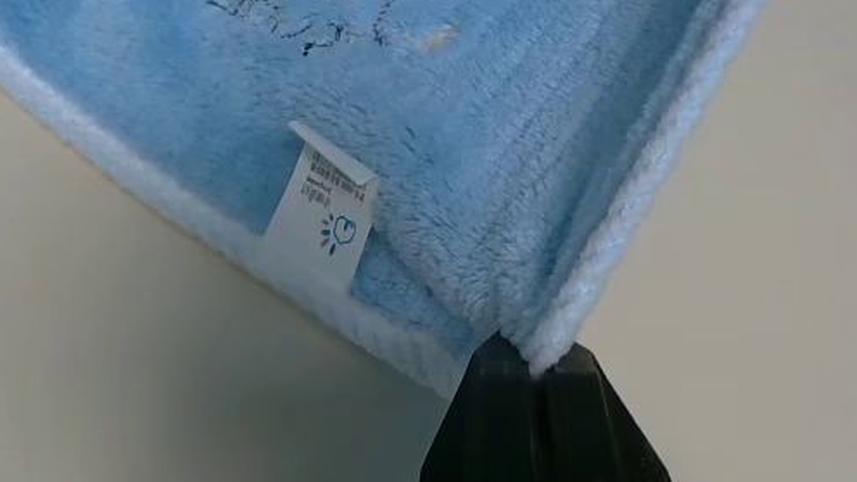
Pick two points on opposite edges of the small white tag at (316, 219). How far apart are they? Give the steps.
Actual size ≈ 2.5 cm
Opposite edges: (301, 266), (340, 150)
Size in the image = sqrt((340 - 301)^2 + (266 - 150)^2) = 122 px
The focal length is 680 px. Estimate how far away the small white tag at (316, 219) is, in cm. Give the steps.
Depth = focal length * actual size / size in the image = 680 * 2.5 / 122 = 13.9 cm
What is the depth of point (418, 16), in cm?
14.8
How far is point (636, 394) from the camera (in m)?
0.17
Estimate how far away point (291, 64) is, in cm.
14.8
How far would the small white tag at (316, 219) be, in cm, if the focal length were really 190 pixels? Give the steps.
Depth = focal length * actual size / size in the image = 190 * 2.5 / 122 = 3.9 cm
